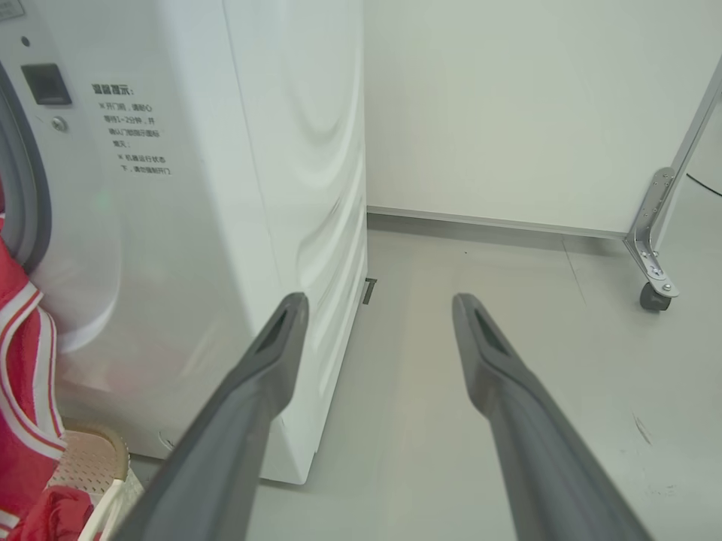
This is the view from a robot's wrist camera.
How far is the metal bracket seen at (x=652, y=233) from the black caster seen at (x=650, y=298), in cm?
Around 18.1 centimetres.
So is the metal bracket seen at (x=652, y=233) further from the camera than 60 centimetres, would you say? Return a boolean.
True
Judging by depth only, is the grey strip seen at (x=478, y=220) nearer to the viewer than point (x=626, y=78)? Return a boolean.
False
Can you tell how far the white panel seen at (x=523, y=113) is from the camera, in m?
Estimated at 0.721 metres.
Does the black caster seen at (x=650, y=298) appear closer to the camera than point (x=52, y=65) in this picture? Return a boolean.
False
